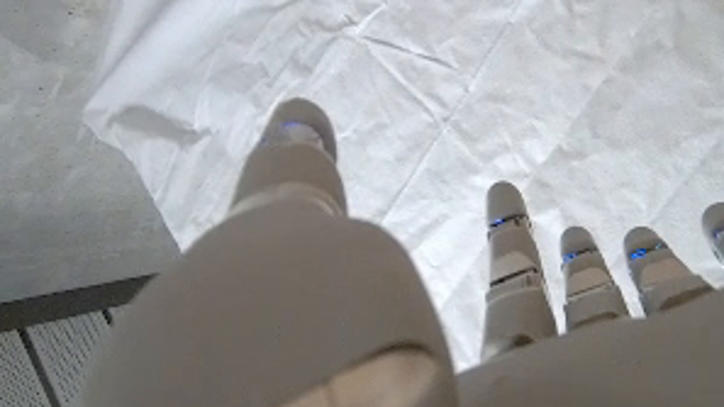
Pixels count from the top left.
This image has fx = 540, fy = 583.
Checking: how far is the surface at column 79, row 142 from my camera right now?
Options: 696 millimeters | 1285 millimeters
1285 millimeters
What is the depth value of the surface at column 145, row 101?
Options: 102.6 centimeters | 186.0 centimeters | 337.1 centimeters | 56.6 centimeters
102.6 centimeters
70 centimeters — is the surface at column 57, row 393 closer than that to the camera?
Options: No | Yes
No
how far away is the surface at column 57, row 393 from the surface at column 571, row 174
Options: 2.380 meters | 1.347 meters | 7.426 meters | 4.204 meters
1.347 meters
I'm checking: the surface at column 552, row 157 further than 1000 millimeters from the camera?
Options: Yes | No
No
